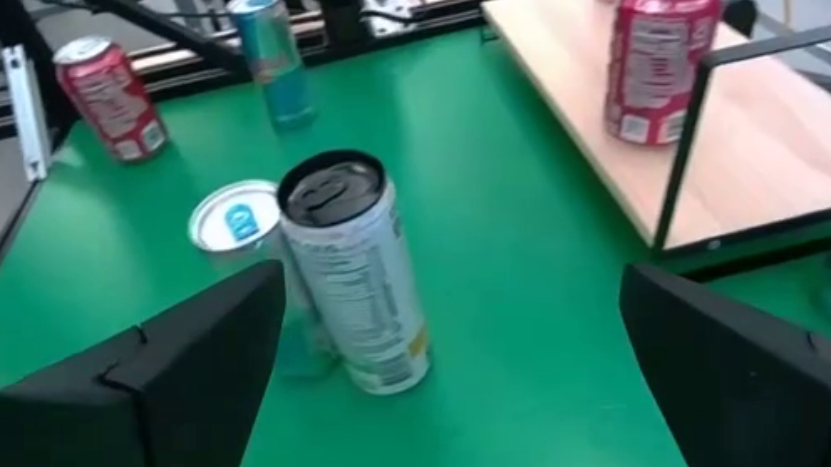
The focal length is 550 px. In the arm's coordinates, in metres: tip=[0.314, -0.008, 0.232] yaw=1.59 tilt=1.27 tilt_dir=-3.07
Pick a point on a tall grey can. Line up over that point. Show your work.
Tall grey can: at (350, 273)
Where the gripper would land: below the image
Offset right in the image ~ -0.055 m
Offset up in the image ~ 0.105 m
Image right, in the arm's axes = (cos(yaw), sin(yaw)) = (cos(1.59), sin(1.59)) = (-0.019, 1.000)
Image up, in the arm's axes = (-sin(yaw), cos(yaw)) = (-1.000, -0.019)
Move = offset right * image right + offset up * image up = -0.055 * (-0.019, 1.000) + 0.105 * (-1.000, -0.019) = (-0.104, -0.057) m
Goal = tip + move = (0.314, -0.008) + (-0.104, -0.057) = (0.210, -0.065) m
Distance to move = sqrt((-0.104)**2 + (-0.057)**2) = 0.119 m
Lined up before moving (within 0.02 m)? 0.119 >= 0.02, so no
